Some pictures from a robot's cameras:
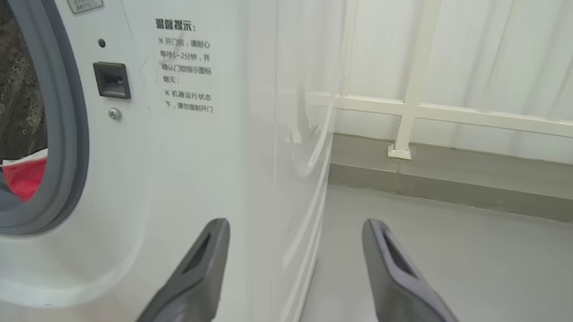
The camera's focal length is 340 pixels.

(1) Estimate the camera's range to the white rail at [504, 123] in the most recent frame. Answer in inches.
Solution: 35.8 inches
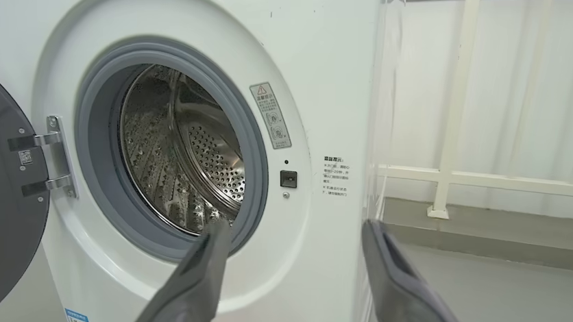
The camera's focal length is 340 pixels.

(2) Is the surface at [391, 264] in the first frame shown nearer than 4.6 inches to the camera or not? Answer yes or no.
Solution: yes
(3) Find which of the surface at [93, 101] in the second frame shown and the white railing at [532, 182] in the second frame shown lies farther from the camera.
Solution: the white railing at [532, 182] in the second frame shown
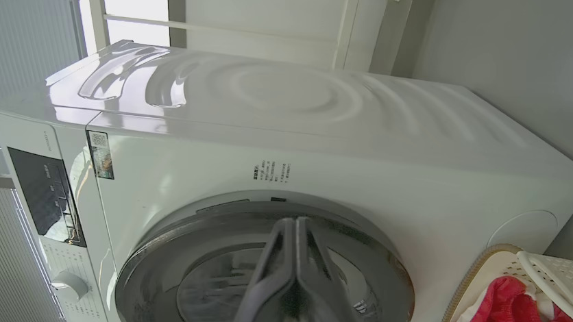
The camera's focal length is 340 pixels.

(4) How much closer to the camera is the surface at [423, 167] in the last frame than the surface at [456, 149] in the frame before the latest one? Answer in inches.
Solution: 25.5 inches
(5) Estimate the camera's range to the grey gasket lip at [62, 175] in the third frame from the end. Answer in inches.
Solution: 9.8 inches
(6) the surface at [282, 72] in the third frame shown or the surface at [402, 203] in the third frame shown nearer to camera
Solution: the surface at [402, 203] in the third frame shown
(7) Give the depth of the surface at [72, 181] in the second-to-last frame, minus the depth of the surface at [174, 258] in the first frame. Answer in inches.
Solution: 12.6 inches
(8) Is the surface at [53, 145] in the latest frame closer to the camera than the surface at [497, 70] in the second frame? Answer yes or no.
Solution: yes
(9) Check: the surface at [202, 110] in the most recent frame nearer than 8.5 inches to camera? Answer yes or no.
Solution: no
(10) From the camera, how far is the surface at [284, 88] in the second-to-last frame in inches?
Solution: 15.1 inches
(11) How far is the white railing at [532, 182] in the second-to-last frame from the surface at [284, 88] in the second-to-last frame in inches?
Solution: 40.8 inches
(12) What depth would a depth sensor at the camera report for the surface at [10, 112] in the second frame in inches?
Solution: 18.5 inches
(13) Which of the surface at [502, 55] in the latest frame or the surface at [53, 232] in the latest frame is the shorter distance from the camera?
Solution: the surface at [53, 232] in the latest frame
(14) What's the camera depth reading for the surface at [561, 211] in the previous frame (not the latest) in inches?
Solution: 45.3 inches
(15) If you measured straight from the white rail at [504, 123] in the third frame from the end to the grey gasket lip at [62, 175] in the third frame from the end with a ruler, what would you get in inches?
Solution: 39.8 inches
